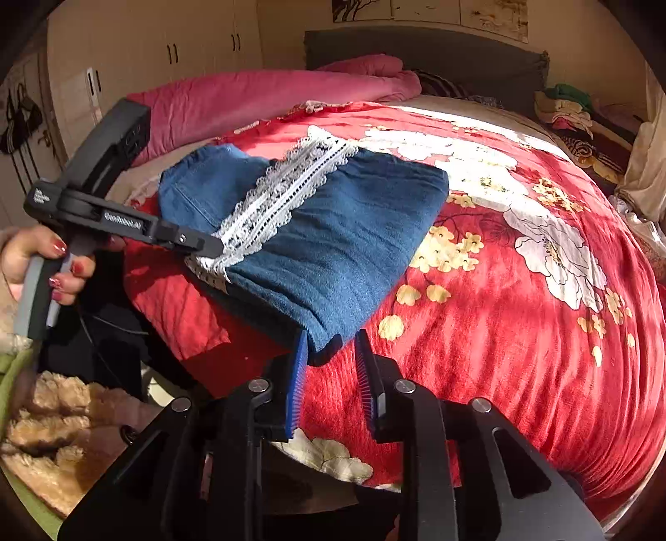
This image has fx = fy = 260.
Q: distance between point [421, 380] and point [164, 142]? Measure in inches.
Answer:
Around 32 inches, point to point.
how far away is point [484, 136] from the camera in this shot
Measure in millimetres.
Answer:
I'd estimate 474 millimetres.
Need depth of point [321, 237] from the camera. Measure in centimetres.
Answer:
Around 19 centimetres.
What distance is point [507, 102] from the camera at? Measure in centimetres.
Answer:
122 centimetres, roughly.
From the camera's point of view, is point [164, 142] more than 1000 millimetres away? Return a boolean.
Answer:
false
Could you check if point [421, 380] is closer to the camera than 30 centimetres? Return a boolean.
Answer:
true
